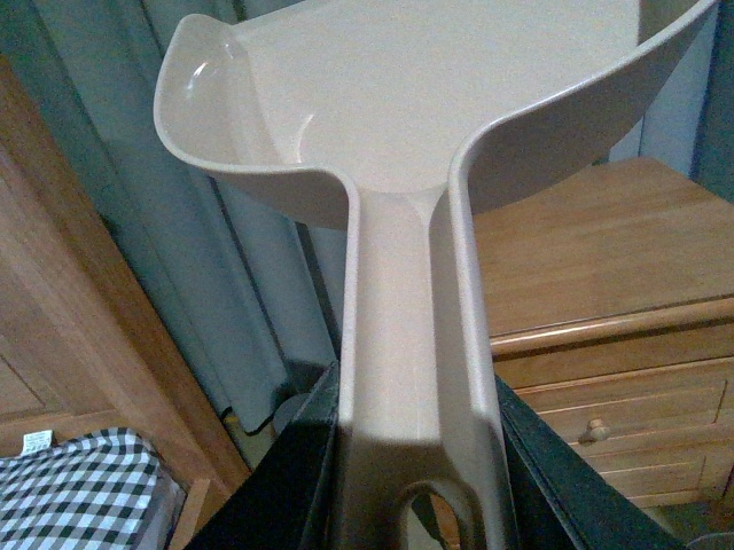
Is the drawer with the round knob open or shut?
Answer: Shut
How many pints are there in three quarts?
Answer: There are six pints in three quarts.
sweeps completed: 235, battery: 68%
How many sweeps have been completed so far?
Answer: 235 sweeps
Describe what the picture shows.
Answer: A large, glossy off-white object shaped like a dustpan fills the foreground, with wooden furniture, blue-grey curtains and a checkered cloth behind it.
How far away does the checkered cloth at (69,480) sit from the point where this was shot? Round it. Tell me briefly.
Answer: 47cm, roughly.
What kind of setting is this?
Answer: It is an indoor room with wooden furniture and blue-grey curtains.
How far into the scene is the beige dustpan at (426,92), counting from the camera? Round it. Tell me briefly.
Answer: 21cm.
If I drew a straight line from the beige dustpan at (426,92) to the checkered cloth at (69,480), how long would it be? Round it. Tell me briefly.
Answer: My estimate is 52cm.
